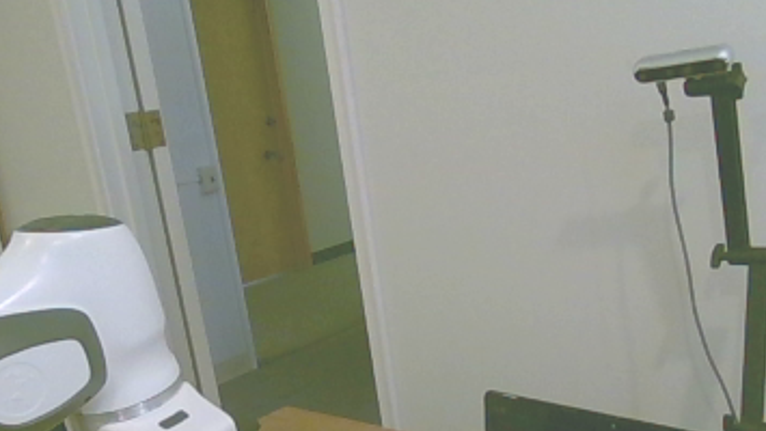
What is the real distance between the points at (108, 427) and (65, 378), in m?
0.07
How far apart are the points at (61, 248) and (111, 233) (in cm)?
3.5
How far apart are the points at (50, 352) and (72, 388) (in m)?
0.03
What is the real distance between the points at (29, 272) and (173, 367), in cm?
12.6
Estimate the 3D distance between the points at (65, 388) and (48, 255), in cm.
8.8
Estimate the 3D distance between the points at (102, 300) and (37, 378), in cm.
6.9
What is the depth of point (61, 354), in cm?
53.6
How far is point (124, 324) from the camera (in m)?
0.58
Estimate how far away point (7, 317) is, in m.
0.53
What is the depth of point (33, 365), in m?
0.53
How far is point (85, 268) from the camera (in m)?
0.56
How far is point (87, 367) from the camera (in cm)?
55.3
